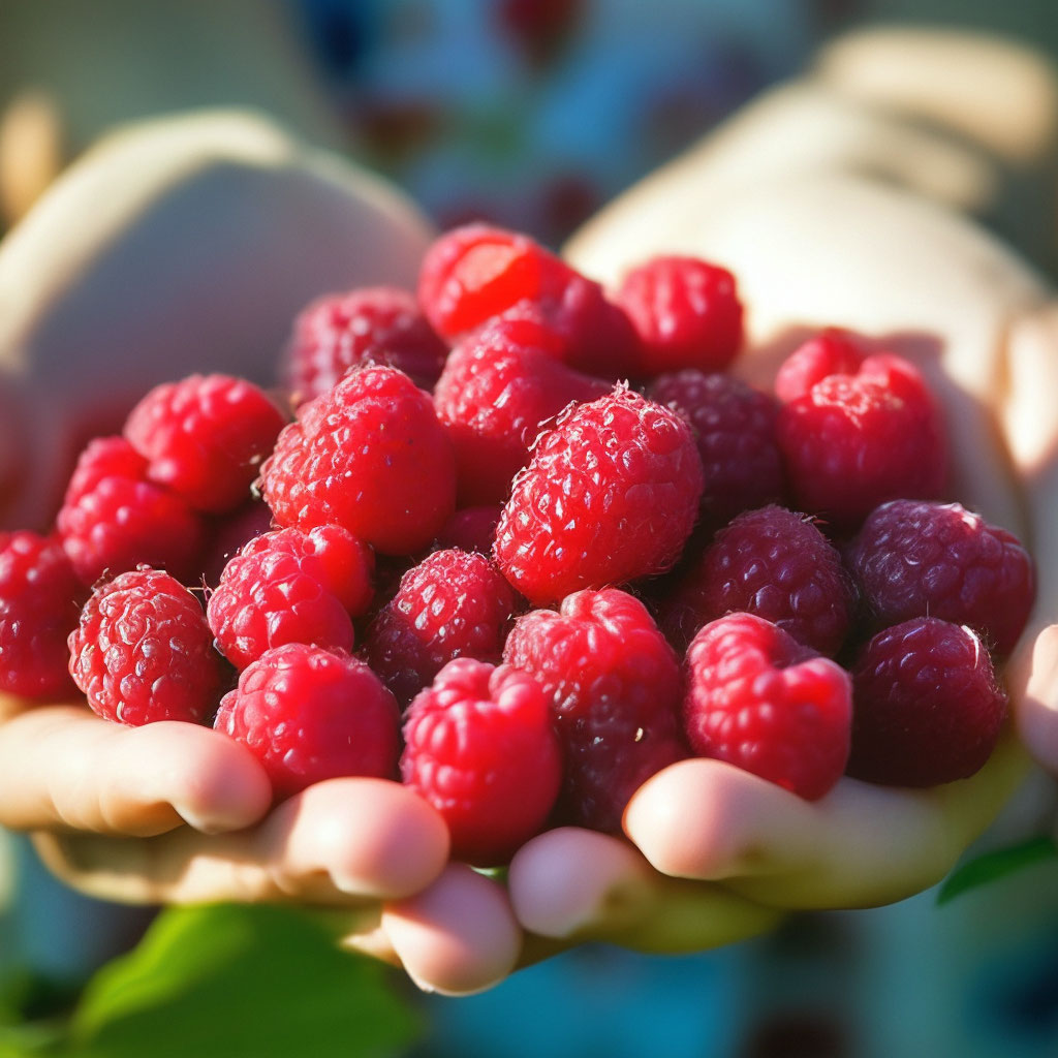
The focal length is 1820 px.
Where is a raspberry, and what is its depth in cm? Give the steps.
Pixel: (603, 696)
Opposite edges: (582, 592), (618, 830)
Size in pixels = sqrt((618 - 582)**2 + (830 - 592)**2) = 241 px
True size ~ 2.7 cm
Depth = focal length * true size / size in pixels = 1820 * 2.7 / 241 = 20.4 cm
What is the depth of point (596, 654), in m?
0.205
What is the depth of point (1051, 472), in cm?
25.7
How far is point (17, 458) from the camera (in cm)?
26.1
